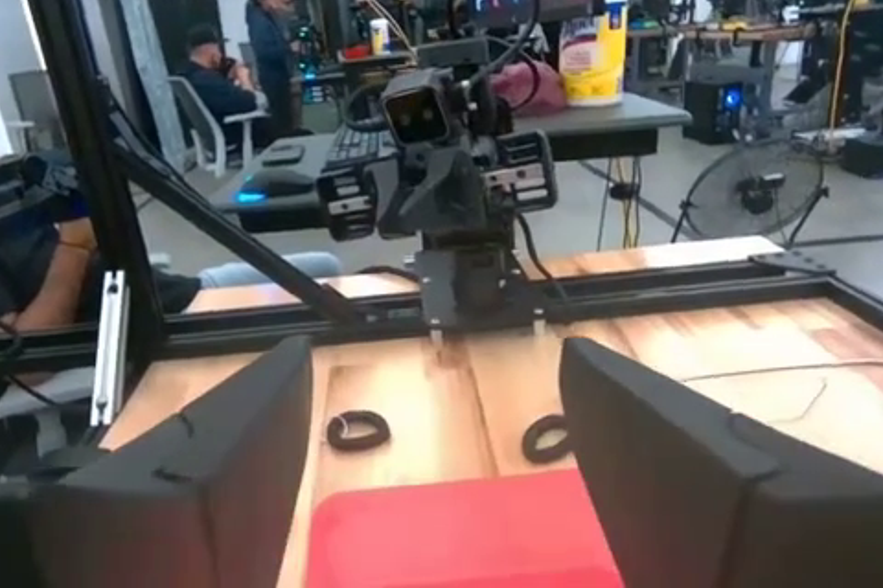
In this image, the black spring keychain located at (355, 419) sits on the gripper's left.
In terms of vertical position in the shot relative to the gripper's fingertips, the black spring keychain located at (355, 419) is further down.
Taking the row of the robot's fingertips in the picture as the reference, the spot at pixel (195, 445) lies below it.
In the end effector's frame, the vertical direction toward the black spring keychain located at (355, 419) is down.
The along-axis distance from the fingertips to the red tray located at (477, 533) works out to 17 centimetres.
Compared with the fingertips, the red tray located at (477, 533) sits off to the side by 4 centimetres right.
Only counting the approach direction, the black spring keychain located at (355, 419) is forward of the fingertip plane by 33 centimetres.
